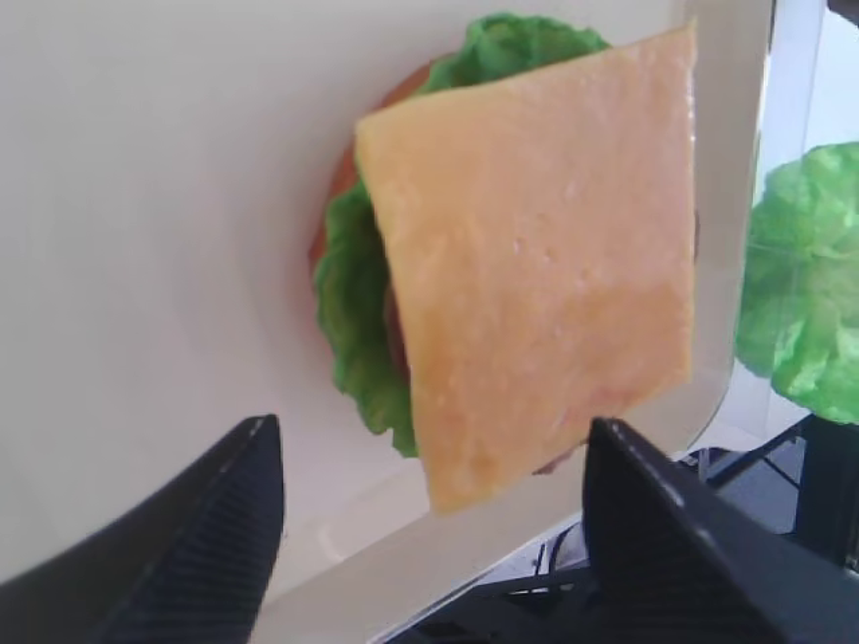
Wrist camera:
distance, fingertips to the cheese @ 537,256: 4.5 cm
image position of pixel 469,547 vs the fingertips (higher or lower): lower
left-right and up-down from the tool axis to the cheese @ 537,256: right: 2.2 cm and up: 2.7 cm
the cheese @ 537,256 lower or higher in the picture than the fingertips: higher
